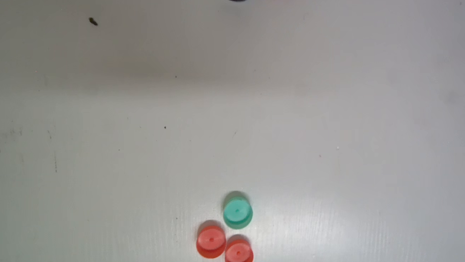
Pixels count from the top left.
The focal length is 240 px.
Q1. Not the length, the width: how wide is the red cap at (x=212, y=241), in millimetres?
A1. 26 millimetres

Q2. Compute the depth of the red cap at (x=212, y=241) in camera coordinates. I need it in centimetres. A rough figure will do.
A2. 21 centimetres

